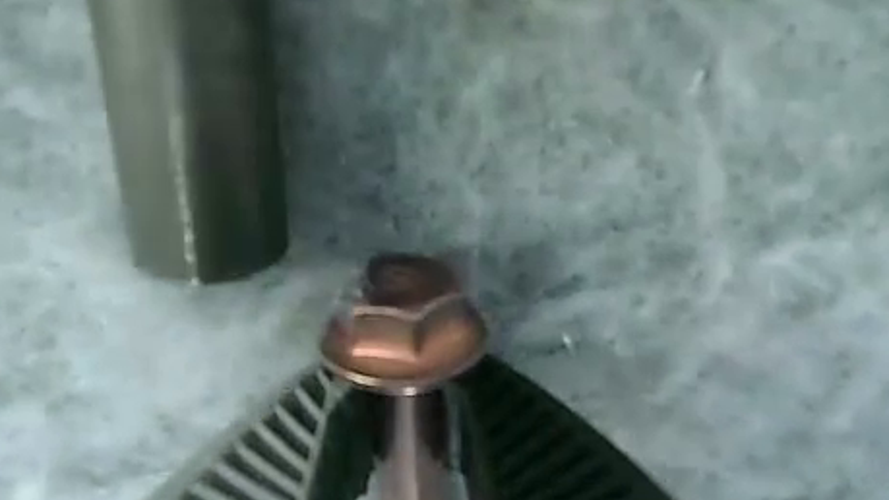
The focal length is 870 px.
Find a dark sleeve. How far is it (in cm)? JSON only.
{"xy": [190, 109], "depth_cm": 8.5}
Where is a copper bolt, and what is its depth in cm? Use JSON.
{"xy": [405, 479], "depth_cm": 11.6}
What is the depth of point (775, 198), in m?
0.104
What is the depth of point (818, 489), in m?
0.123
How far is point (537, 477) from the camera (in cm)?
9.6
